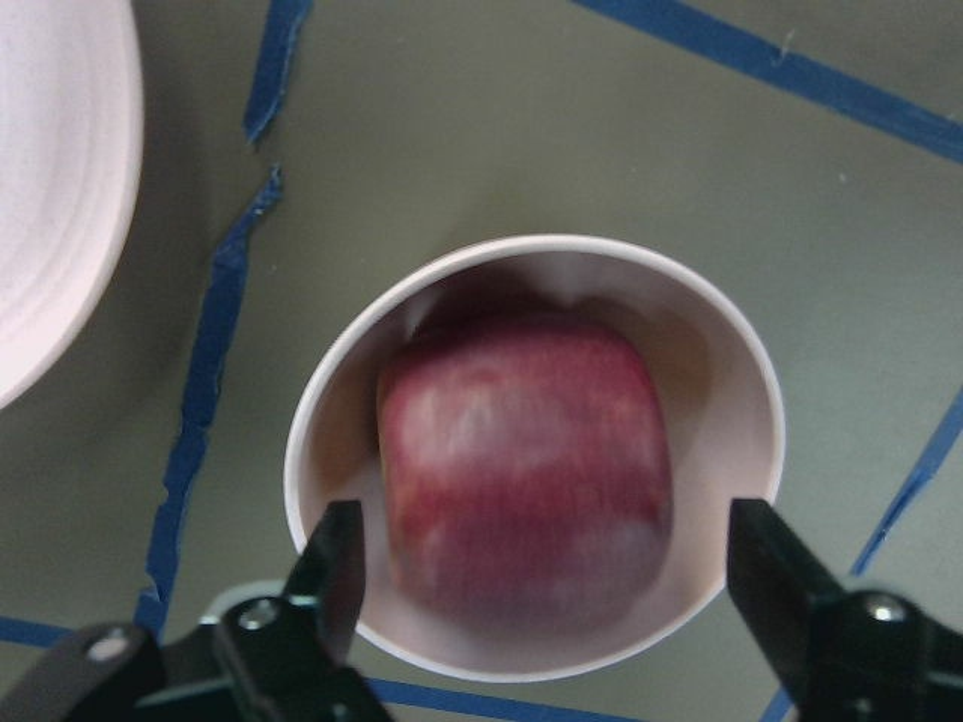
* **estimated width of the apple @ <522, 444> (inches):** 2.6
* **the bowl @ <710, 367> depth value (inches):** 7.1
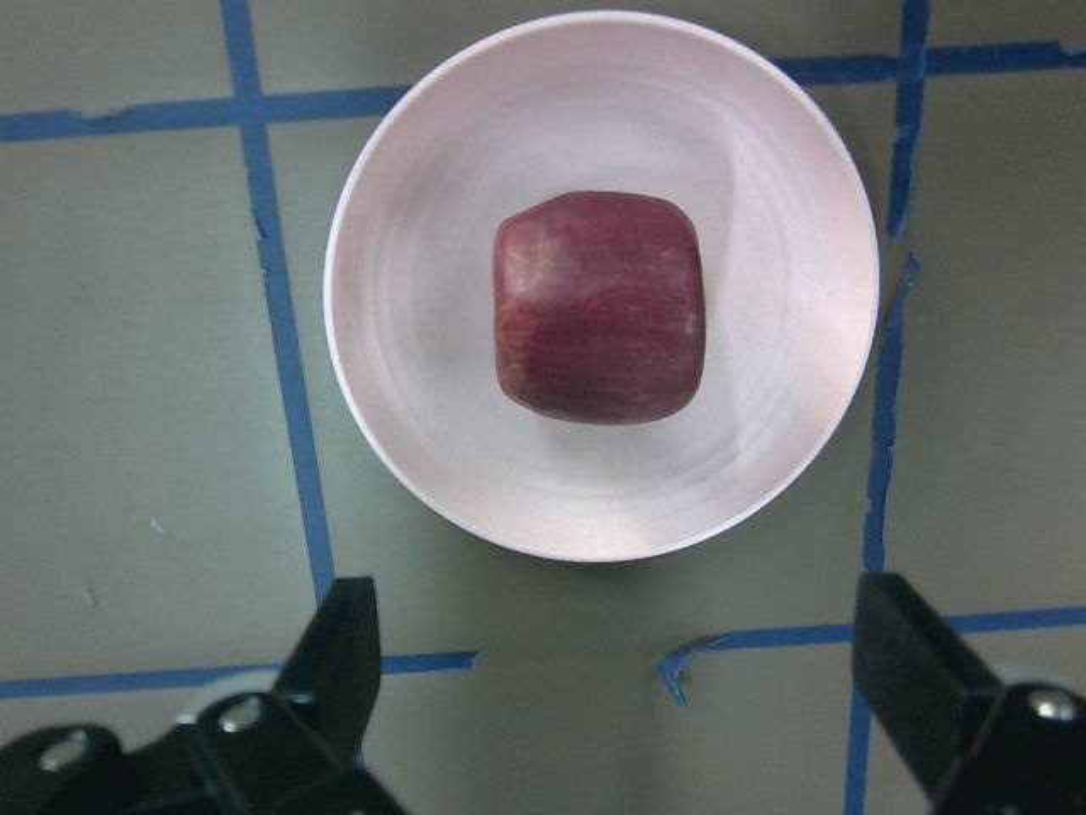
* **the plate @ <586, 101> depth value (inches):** 10.8
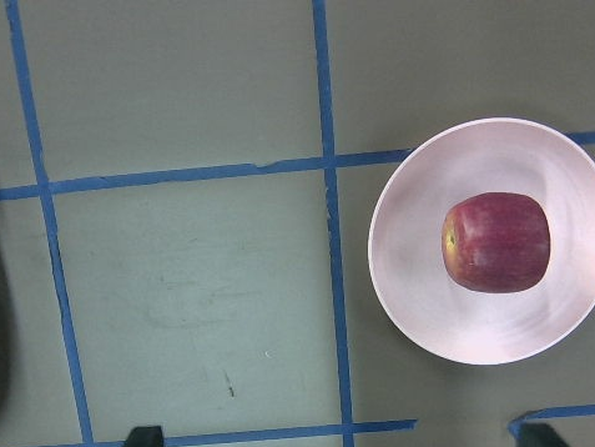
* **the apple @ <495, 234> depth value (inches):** 16.1
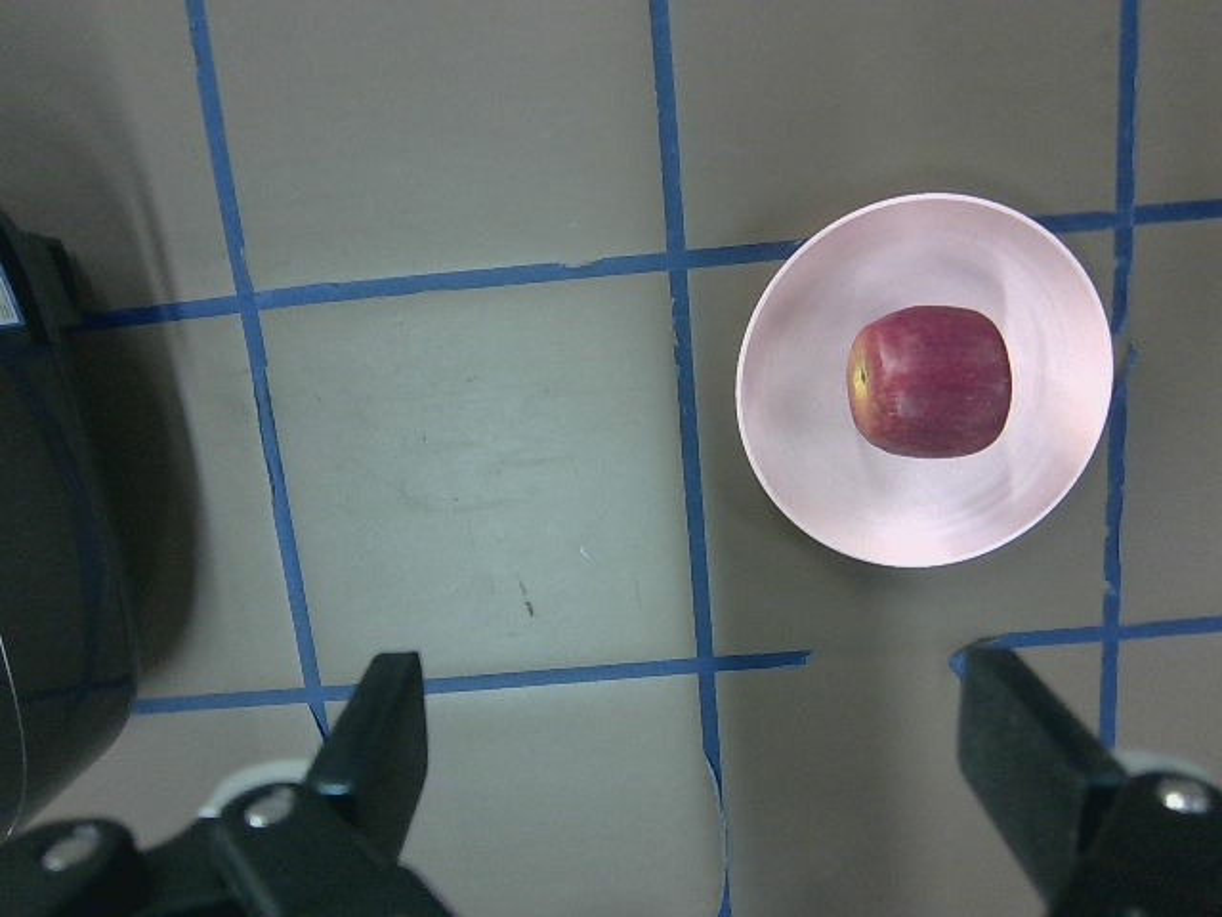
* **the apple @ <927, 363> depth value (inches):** 16.3
